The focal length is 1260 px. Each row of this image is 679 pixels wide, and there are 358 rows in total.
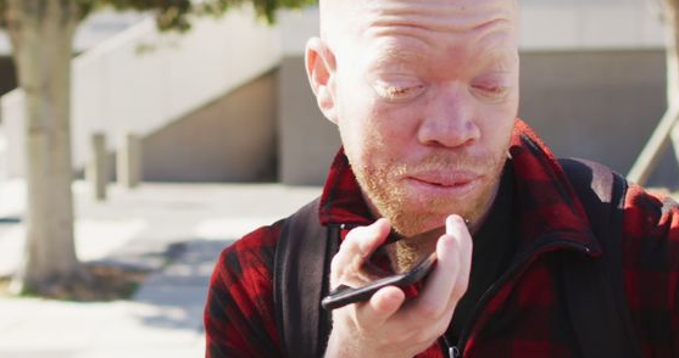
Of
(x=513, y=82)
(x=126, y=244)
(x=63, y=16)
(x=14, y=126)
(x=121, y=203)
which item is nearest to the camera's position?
(x=513, y=82)

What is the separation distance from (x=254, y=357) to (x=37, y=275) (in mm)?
9868

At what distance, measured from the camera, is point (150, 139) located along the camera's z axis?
23.3 m

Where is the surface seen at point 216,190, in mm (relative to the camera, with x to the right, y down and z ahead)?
(-2114, 201, 21673)

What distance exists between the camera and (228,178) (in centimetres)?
2374

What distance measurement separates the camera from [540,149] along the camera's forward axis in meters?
1.75

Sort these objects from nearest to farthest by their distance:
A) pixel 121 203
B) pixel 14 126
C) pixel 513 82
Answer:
pixel 513 82
pixel 121 203
pixel 14 126

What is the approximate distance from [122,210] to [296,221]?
1686 cm

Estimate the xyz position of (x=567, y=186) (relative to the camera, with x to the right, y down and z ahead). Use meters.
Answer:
(0.30, 0.01, 1.71)

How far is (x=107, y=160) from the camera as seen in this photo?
74.0ft

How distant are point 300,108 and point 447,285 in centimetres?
2047

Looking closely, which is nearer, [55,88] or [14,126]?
[55,88]

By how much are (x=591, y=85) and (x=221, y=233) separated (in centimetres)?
872

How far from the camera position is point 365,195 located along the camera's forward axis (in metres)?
1.60

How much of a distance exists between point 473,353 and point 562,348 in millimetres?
108

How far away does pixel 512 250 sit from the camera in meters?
1.64

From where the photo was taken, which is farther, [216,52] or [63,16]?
[216,52]

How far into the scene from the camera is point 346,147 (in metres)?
1.55

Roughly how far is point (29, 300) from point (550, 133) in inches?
505

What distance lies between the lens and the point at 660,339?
161cm

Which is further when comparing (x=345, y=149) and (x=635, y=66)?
(x=635, y=66)

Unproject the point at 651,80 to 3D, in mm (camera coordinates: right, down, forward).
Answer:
(5227, -1659, 21873)

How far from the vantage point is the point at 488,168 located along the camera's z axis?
1.47 metres
